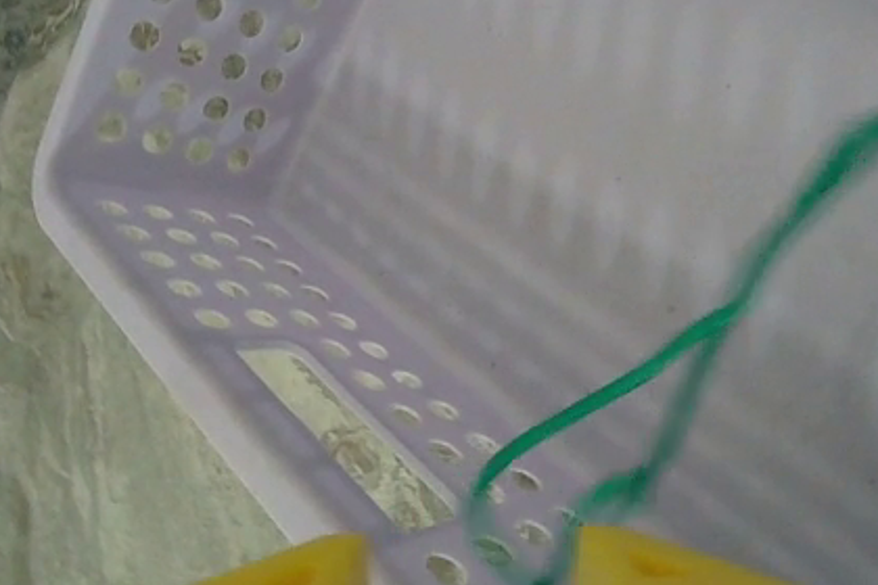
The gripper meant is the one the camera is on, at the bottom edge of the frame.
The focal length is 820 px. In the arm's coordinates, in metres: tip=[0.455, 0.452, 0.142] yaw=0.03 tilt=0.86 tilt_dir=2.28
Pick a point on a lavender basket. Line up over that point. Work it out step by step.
Lavender basket: pixel (212, 241)
Where the gripper would land: (769, 488)
Gap right in the picture ≈ -0.145 m
Gap up in the picture ≈ 0.070 m
Picture right, in the arm's axes = (cos(yaw), sin(yaw)) = (cos(0.03), sin(0.03)) = (1.000, 0.030)
Picture up, in the arm's axes = (-sin(yaw), cos(yaw)) = (-0.030, 1.000)
Move = gap right × picture right + gap up × picture up = -0.145 × (1.000, 0.030) + 0.070 × (-0.030, 1.000) = (-0.147, 0.066) m
Target = tip + move = (0.455, 0.452) + (-0.147, 0.066) = (0.308, 0.518) m
Distance to move = √((-0.147)² + 0.066²) = 0.161 m
Lined up before moving (within 0.02 m)? 0.161 ≥ 0.02, so no
